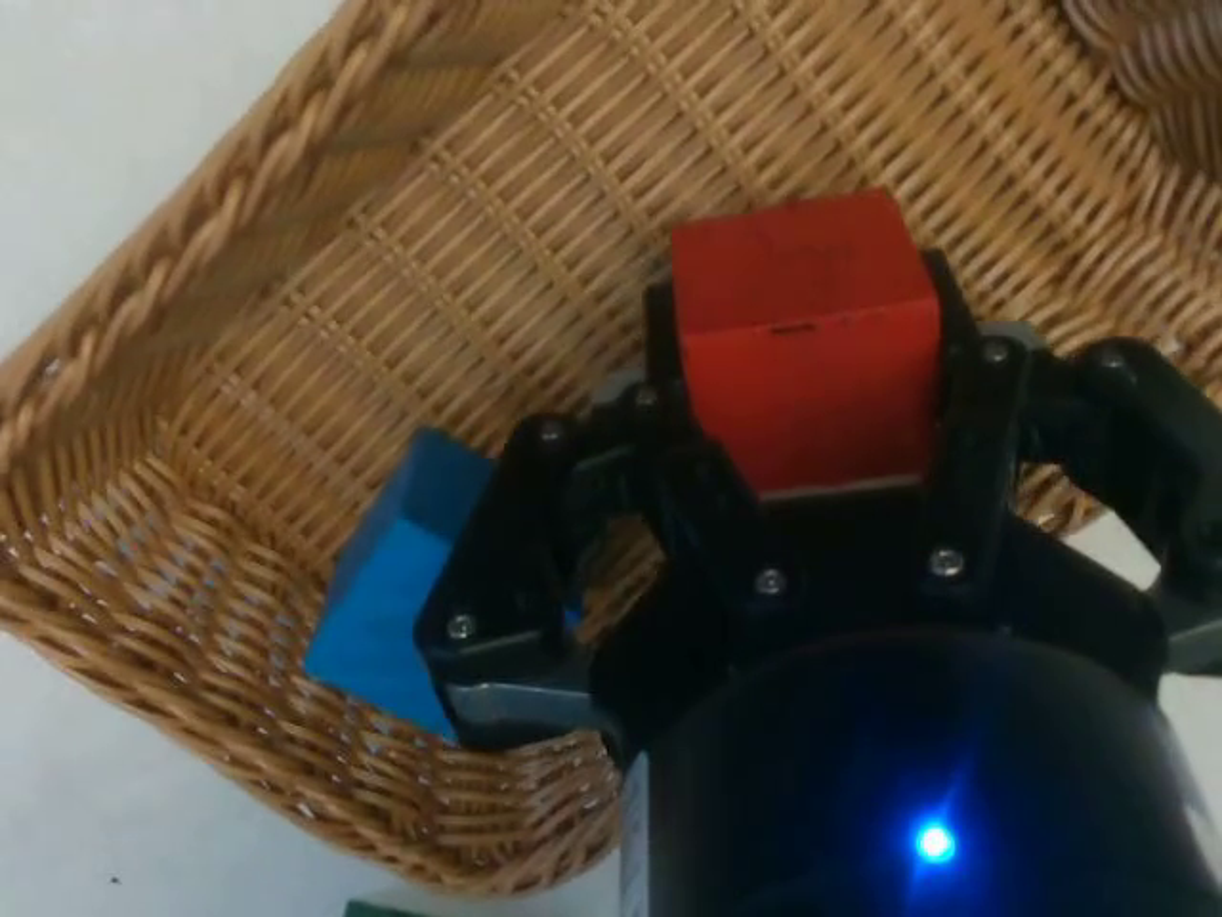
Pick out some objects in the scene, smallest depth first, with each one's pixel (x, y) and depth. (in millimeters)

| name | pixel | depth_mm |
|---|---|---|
| blue block | [363, 646] | 272 |
| brown wicker basket | [453, 214] | 281 |

